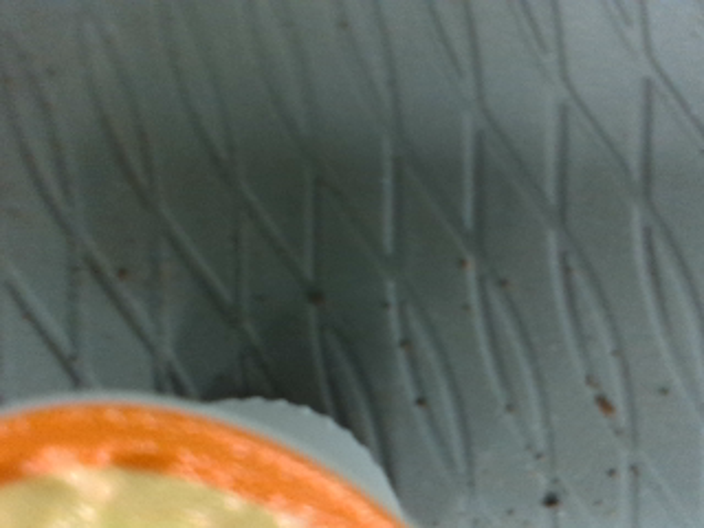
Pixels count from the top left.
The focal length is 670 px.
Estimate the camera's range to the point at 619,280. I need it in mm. 79mm
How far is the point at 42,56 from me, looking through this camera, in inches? 3.1in
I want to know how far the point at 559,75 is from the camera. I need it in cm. 7.8cm
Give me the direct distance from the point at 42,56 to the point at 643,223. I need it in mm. 72mm
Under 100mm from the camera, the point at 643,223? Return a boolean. true
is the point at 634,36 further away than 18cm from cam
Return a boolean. false
